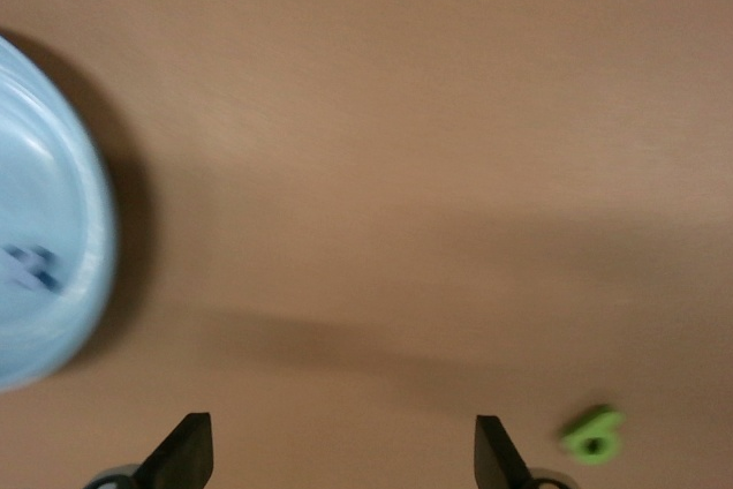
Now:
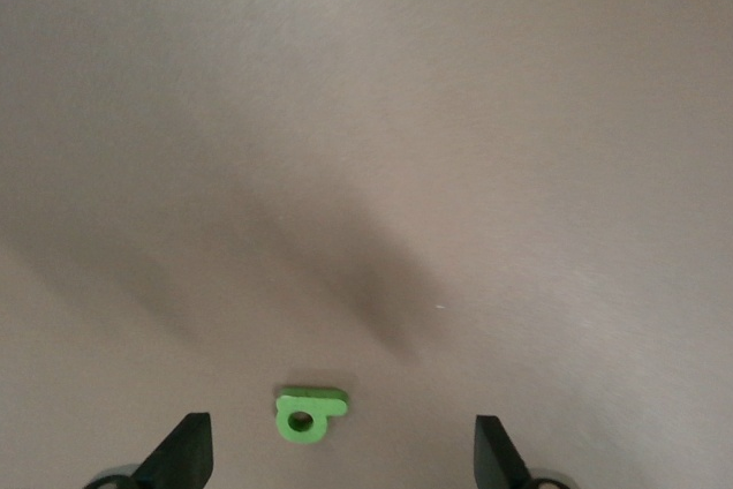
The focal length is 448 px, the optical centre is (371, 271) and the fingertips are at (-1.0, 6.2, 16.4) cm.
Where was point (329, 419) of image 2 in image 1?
[614, 440]
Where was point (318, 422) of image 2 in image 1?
[607, 444]
